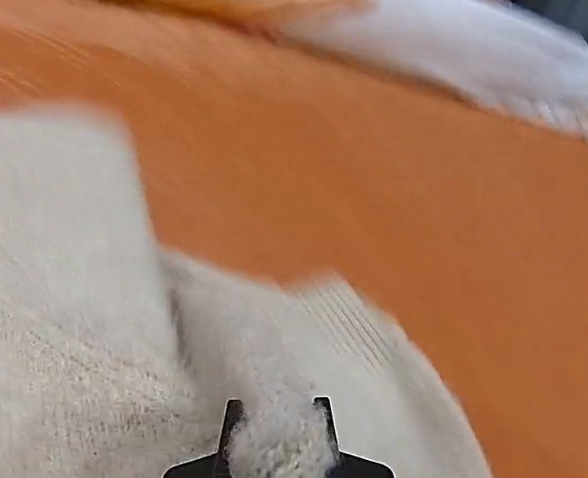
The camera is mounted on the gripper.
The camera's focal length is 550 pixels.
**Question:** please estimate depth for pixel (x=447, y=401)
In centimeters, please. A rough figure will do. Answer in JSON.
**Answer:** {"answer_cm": 31}

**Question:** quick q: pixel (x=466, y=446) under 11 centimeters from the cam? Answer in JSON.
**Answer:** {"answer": false}

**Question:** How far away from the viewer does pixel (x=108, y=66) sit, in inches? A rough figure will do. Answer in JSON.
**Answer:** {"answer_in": 22}

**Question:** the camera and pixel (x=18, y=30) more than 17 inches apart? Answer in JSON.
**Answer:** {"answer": true}

